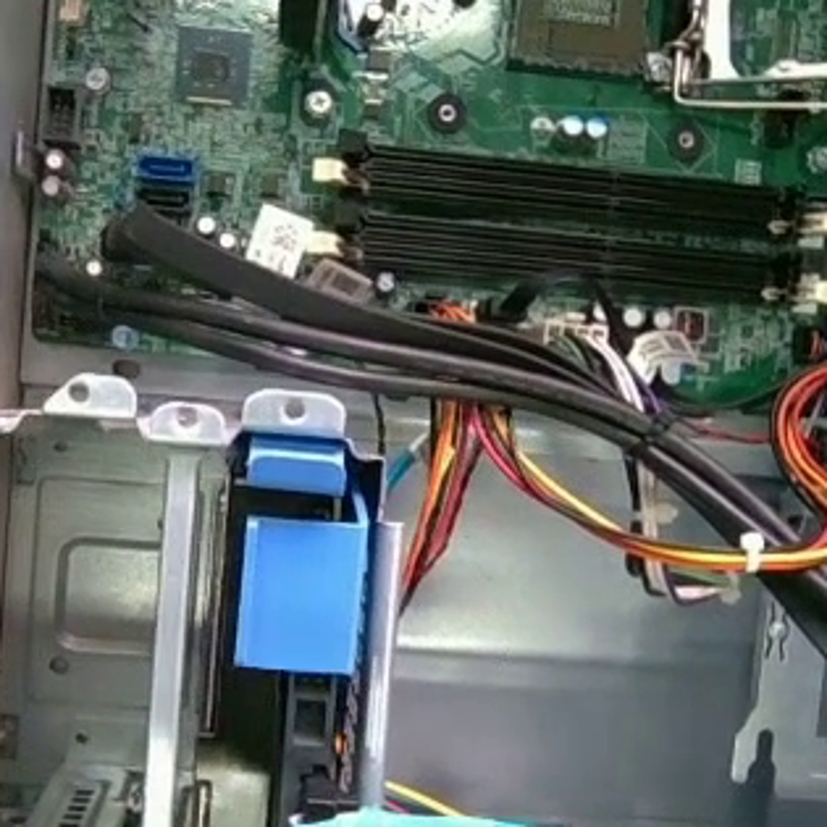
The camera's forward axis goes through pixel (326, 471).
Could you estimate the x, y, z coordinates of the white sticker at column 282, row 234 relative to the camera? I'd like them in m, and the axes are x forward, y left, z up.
[0.246, 0.010, 0.056]
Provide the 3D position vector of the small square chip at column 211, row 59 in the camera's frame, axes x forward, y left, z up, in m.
[0.309, 0.034, 0.123]
